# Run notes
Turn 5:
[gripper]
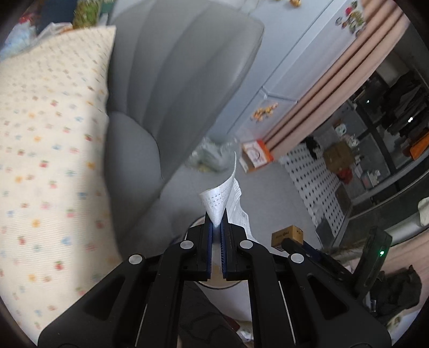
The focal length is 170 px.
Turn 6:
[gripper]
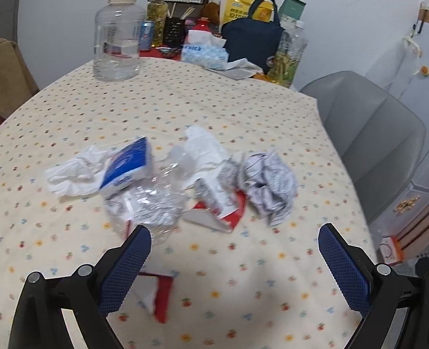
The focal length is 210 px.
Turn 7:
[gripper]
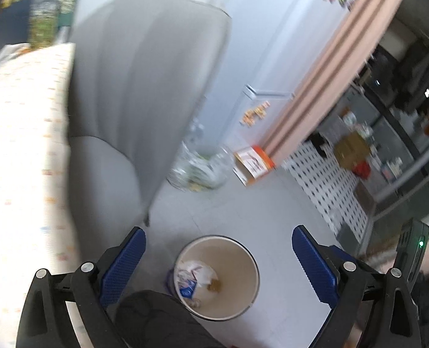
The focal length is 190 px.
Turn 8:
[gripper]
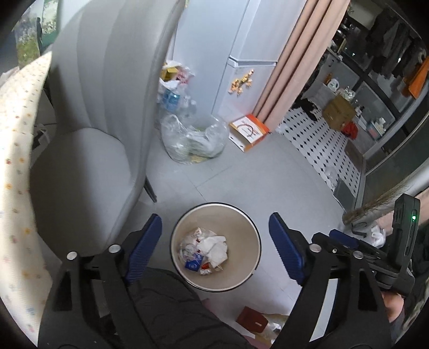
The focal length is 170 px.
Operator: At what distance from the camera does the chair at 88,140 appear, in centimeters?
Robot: roughly 41.5 centimeters
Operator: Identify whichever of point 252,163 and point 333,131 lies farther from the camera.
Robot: point 333,131
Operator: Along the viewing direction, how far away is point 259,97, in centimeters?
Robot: roughly 109.9 centimeters
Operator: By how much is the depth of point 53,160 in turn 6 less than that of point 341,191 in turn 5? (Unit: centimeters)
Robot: 176.0 centimeters
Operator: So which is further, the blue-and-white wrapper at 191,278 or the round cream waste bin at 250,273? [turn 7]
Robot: the blue-and-white wrapper
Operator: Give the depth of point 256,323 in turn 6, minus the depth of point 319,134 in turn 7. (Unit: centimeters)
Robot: -211.1 centimeters
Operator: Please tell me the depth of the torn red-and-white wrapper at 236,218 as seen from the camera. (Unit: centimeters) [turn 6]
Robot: roughly 22.0 centimeters
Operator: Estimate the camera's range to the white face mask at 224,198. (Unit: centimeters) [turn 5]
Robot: roughly 11.4 centimeters
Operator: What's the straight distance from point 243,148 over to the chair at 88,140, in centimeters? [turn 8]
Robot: roughly 93.7 centimeters
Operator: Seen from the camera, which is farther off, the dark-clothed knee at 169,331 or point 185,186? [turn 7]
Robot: point 185,186
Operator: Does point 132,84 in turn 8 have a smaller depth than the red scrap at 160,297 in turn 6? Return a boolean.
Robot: false
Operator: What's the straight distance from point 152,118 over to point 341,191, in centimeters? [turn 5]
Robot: roughly 269.0 centimeters
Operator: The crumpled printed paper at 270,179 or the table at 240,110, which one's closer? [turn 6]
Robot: the crumpled printed paper
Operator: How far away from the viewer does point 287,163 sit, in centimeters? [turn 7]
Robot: roughly 157.5 centimeters
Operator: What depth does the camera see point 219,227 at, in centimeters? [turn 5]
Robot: roughly 10.2 centimeters
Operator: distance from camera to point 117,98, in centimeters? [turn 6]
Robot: roughly 35.7 centimeters
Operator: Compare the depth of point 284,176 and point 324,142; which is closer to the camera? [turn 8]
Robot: point 284,176
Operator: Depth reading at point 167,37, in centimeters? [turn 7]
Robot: roughly 32.1 centimeters
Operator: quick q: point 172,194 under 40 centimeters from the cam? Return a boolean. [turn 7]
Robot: false
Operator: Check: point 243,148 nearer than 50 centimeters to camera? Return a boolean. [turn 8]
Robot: false
